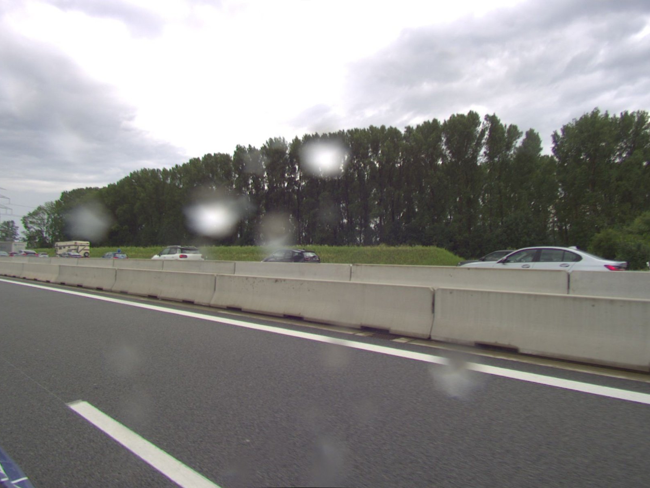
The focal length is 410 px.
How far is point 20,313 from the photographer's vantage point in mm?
9523

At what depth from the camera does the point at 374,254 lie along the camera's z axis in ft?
174

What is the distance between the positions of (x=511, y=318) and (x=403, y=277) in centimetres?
604

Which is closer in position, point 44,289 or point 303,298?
point 303,298

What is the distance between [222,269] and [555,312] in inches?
554

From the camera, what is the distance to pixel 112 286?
1423 centimetres

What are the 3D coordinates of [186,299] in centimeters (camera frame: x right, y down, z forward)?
(-385, 150, 1107)

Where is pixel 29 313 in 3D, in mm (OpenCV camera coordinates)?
(-7235, 1648, 9626)

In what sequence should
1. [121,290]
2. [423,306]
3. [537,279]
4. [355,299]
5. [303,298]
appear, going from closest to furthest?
1. [423,306]
2. [355,299]
3. [303,298]
4. [537,279]
5. [121,290]

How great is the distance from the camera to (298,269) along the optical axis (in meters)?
14.6

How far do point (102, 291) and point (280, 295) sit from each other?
9.71 m

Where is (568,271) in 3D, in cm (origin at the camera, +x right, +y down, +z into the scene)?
(547, 59, 935)

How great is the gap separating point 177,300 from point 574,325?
374 inches

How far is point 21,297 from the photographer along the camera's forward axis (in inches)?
514

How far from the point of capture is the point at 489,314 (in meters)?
6.10

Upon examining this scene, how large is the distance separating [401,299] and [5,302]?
39.0 feet

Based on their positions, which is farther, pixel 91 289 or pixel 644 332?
pixel 91 289

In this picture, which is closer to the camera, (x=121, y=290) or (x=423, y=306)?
(x=423, y=306)

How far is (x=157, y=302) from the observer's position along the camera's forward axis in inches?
462

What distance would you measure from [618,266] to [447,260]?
118ft

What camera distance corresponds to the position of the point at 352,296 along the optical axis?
7644mm

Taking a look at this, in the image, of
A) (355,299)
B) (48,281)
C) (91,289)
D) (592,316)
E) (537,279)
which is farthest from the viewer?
(48,281)

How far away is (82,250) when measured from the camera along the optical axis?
64.5 meters
